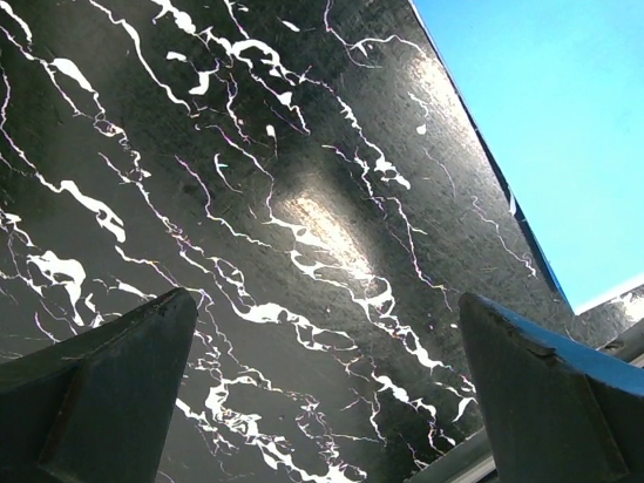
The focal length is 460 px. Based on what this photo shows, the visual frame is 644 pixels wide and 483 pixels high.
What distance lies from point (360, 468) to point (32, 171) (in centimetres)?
31.3

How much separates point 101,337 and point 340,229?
20.4cm

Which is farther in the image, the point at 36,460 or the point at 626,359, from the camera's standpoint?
the point at 626,359

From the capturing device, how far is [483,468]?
351 mm

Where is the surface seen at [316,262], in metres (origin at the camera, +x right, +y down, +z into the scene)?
(-0.004, 0.013, 0.301)

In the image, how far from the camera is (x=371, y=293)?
305 millimetres

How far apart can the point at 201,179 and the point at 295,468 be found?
231 millimetres

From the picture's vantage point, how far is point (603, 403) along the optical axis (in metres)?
0.071

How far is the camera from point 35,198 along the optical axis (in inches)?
11.77

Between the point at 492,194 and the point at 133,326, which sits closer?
the point at 133,326

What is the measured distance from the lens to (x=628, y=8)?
0.784 feet

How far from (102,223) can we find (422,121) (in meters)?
0.214

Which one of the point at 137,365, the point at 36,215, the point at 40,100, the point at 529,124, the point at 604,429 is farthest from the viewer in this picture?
the point at 36,215

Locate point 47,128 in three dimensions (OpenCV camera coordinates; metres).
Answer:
(-0.170, -0.070, 0.284)

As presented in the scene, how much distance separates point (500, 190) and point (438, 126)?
0.184 ft

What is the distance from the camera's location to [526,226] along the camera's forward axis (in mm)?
285

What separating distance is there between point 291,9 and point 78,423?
23.9 cm

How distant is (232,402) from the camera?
339 mm

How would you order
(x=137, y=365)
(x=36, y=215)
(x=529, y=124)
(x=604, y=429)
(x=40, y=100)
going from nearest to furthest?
1. (x=604, y=429)
2. (x=137, y=365)
3. (x=529, y=124)
4. (x=40, y=100)
5. (x=36, y=215)

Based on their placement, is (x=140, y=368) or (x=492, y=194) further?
(x=492, y=194)

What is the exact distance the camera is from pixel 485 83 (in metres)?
0.255

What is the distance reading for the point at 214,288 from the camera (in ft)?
1.020

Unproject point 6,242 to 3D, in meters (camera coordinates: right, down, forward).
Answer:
(-0.212, 0.000, 0.310)
